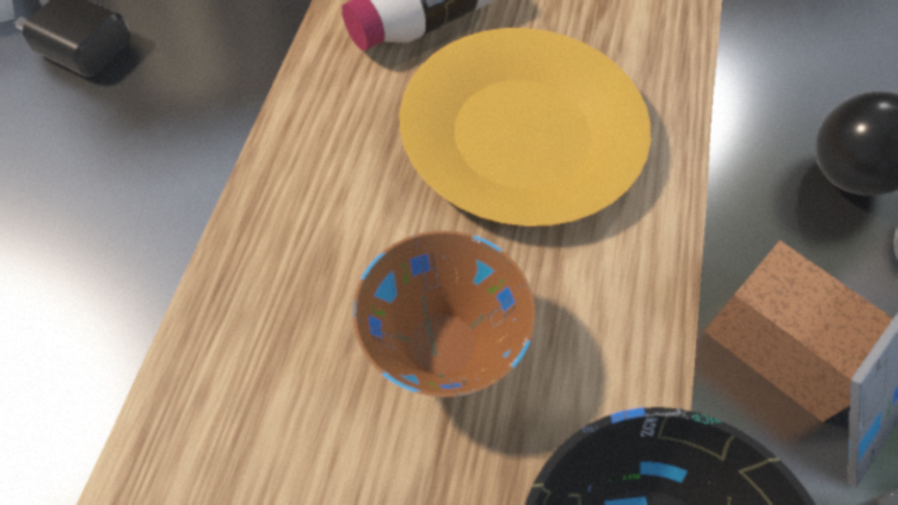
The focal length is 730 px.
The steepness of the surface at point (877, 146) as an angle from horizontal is 48°.
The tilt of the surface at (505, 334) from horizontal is 60°.
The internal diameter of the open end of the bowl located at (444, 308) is 0.080 m.
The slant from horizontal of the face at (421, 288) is 60°.
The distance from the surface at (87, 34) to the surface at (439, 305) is 0.272 m.
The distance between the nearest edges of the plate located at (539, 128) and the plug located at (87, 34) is 0.184 m.
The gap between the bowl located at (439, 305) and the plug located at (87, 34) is 0.238 m.
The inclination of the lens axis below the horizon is 61°.
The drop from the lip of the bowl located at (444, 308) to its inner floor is 0.042 m.
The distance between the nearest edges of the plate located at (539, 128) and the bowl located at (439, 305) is 0.038 m.
